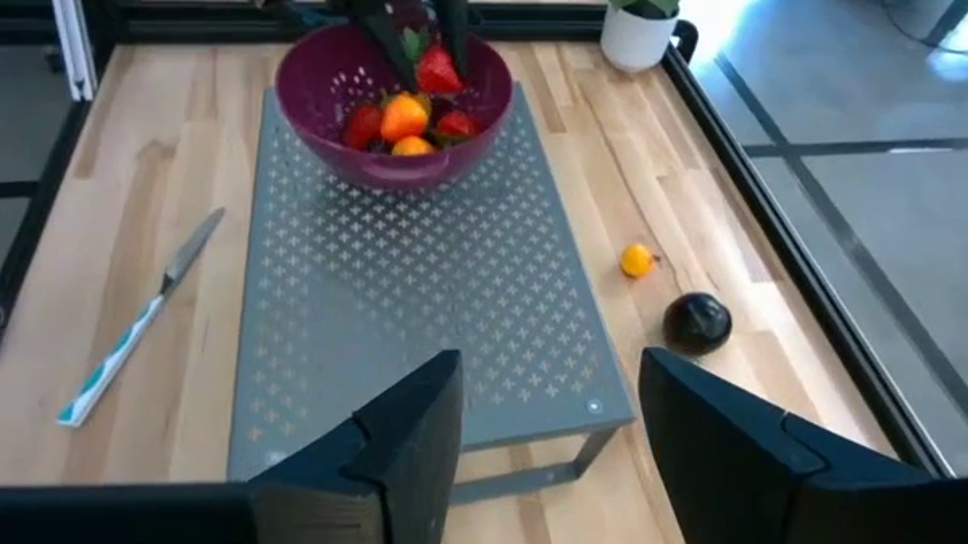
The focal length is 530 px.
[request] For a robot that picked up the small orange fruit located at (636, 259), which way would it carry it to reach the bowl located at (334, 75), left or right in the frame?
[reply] Left.
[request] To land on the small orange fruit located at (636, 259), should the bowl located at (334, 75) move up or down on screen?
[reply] Down.
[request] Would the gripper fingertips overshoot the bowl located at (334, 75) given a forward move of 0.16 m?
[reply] No.
